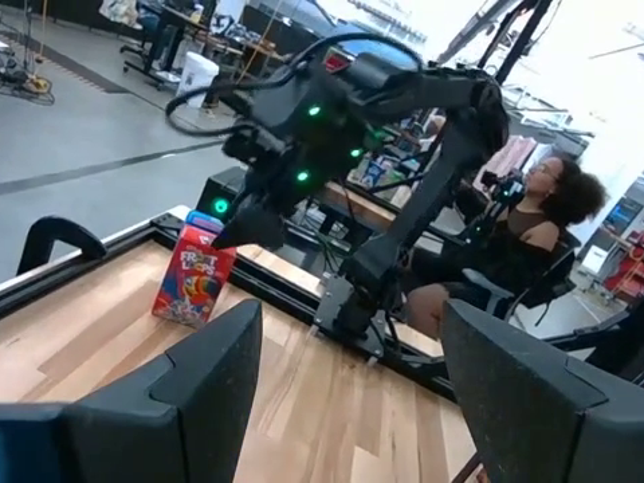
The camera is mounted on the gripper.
- distance camera the spot at pixel [427, 349]
Use feet.
= 2.7
- Of the spot at pixel [553, 63] and the spot at pixel [141, 73], which is a longer way from the camera?
= spot at pixel [141, 73]
- Need the closer of the spot at pixel [600, 287] and the spot at pixel [302, 83] to the camera.
= spot at pixel [302, 83]
- Depth reading at the spot at pixel [305, 393]? Use feet.
= 1.9
- What depth would a depth sensor at the camera report for the spot at pixel [164, 197]? Use feet.
= 10.1
